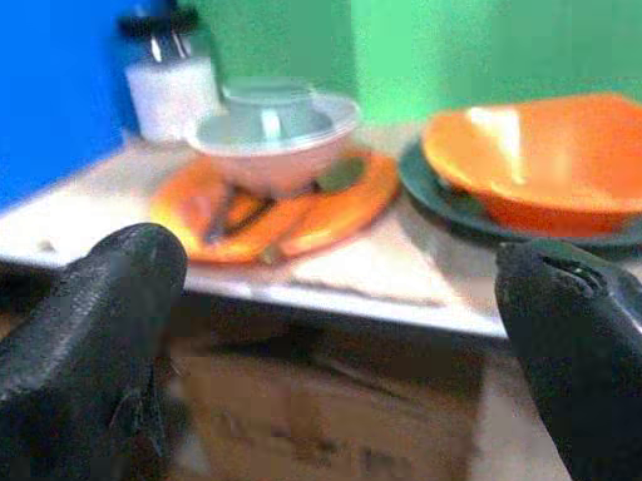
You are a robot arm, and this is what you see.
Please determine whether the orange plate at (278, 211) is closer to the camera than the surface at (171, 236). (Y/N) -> N
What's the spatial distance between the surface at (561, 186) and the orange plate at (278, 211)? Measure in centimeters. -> approx 21.3 centimeters
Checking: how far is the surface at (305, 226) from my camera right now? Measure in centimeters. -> Approximately 37.6 centimeters.
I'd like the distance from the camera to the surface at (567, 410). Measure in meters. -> Estimated at 0.079 meters.
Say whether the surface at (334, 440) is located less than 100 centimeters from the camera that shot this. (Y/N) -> Y
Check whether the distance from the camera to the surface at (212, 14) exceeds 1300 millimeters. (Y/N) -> N
